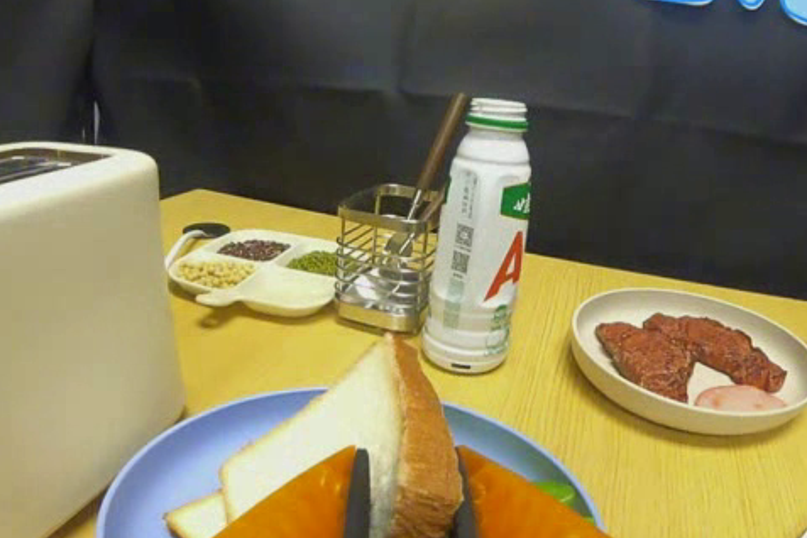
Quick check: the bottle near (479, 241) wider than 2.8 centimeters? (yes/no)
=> Yes.
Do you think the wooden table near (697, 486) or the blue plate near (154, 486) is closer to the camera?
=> The blue plate.
